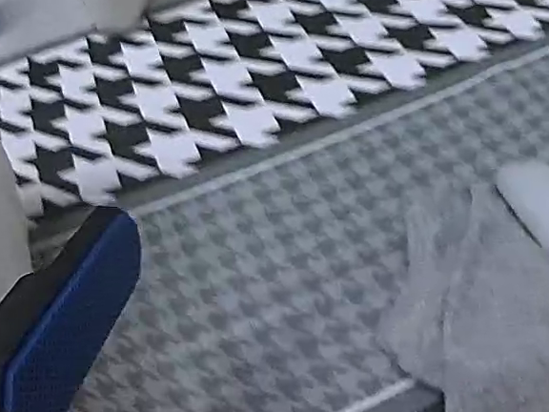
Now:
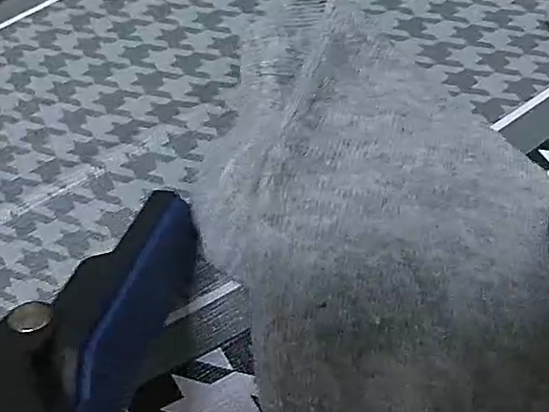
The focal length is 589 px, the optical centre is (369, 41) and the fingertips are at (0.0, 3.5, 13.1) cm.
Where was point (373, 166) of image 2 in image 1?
[511, 305]
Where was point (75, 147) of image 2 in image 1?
[303, 280]
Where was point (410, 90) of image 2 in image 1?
[528, 256]
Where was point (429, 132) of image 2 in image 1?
[544, 281]
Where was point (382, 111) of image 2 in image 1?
[512, 270]
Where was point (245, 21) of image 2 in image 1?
[421, 193]
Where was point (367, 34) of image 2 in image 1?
[499, 219]
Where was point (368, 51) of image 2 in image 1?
[500, 232]
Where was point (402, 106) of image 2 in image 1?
[525, 266]
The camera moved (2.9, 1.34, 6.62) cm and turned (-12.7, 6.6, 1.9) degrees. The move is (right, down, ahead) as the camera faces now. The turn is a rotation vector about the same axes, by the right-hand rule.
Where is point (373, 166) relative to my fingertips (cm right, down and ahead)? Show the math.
Same point in image 1: (511, 305)
Lens distortion: too large to triangulate
Depth by eye ≈ 11.7 cm
Right of the camera = (x - centre x) * depth / focal length = (373 - 369) * 11.7 / 589 = 0.1 cm
Down from the camera = (y - centre y) * depth / focal length = (166 - 41) * 11.7 / 589 = 2.5 cm
Offset = (right, down, depth) - fingertips = (0.1, 2.5, 11.7) - (0.0, 3.5, 13.1) = (0.1, -1.0, -1.4) cm
Between the fingers? maybe
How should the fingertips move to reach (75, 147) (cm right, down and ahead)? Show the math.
Same point in image 1: (303, 280)
Lens distortion: too large to triangulate
Depth by eye ≈ 13.1 cm
Right of the camera ≈ -7.3 cm
Down from the camera ≈ 2.6 cm
Offset = (right, down, depth) - fingertips = (-7.3, 2.6, 13.1) - (0.0, 3.5, 13.1) = (-7.3, -0.9, 0.0) cm
Between the fingers? no
